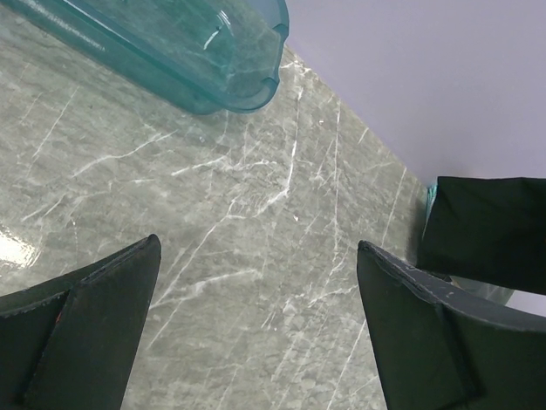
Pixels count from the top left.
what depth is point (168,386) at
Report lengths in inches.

13.1 in

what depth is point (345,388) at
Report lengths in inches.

19.3 in

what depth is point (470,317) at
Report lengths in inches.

2.7 in

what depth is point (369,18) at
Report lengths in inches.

20.3 in

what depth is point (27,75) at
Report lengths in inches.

12.4 in

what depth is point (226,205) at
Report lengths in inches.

16.9 in

